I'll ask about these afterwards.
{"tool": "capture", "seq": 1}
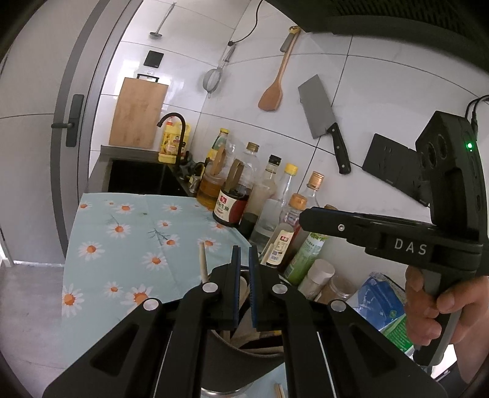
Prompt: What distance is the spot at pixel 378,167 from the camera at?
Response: 0.317 m

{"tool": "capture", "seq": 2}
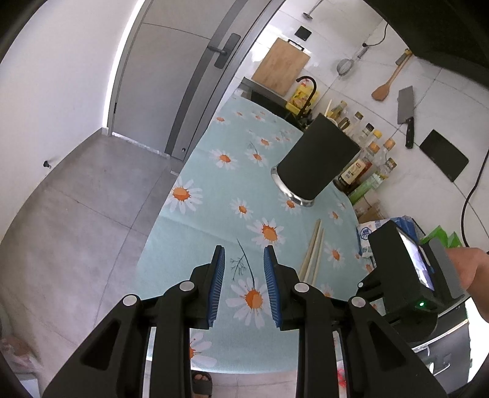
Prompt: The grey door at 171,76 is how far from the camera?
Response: 1.095 m

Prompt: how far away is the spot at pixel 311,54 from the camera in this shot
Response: 0.926 m

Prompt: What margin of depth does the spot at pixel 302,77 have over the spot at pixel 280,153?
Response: 0.397 m

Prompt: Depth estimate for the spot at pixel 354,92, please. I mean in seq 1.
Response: 0.352 m

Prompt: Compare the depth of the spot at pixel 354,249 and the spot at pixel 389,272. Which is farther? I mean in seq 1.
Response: The spot at pixel 354,249

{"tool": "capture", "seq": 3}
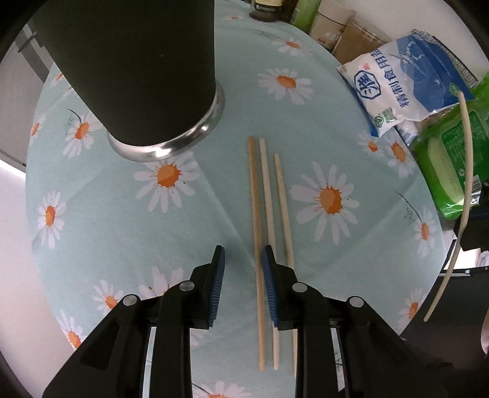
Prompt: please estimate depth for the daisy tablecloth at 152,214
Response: 0.130 m

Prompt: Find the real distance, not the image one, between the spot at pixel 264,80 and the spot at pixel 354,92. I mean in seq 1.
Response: 0.358 m

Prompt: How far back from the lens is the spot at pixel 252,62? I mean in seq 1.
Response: 0.661 m

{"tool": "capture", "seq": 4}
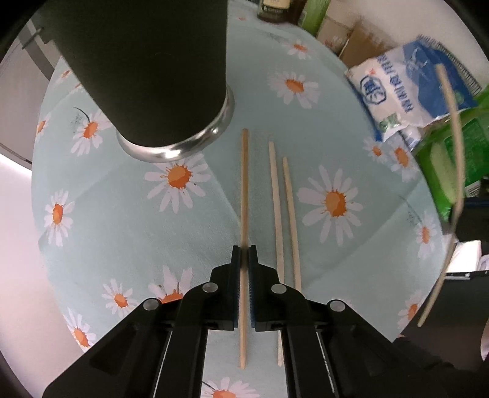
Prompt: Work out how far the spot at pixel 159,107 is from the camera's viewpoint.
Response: 0.096 m

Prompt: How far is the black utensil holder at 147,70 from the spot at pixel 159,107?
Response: 0.030 m

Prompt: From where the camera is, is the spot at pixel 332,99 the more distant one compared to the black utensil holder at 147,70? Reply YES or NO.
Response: YES

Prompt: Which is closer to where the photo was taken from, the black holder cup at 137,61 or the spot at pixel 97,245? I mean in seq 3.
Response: The black holder cup at 137,61

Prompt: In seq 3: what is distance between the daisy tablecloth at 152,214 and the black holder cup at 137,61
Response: 0.105 m

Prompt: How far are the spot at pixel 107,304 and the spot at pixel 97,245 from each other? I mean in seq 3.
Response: 0.051 m

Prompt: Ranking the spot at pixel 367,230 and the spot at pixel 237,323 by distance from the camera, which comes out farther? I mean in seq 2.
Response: The spot at pixel 367,230

